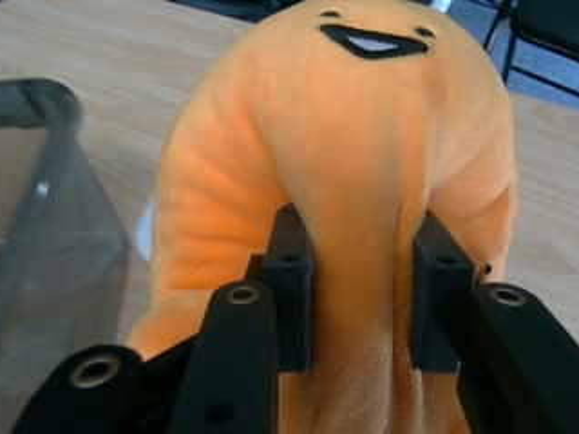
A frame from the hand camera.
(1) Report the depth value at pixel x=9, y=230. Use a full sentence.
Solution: Relative to the camera, pixel x=9, y=230 sits at a depth of 0.174 meters.
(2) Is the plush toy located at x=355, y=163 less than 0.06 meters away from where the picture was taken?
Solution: No.
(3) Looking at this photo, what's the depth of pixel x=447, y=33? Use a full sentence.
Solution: From the viewpoint of this photo, pixel x=447, y=33 is 0.107 meters away.
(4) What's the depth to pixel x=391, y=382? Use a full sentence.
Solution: Judging by eye, pixel x=391, y=382 is 0.092 meters from the camera.
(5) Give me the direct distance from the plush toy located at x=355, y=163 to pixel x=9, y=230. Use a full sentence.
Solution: The actual distance between the plush toy located at x=355, y=163 and pixel x=9, y=230 is close to 0.160 meters.
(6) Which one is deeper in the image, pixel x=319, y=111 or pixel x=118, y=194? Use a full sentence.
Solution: Comparing pixel x=118, y=194 with pixel x=319, y=111, the object at greater depth is pixel x=118, y=194.
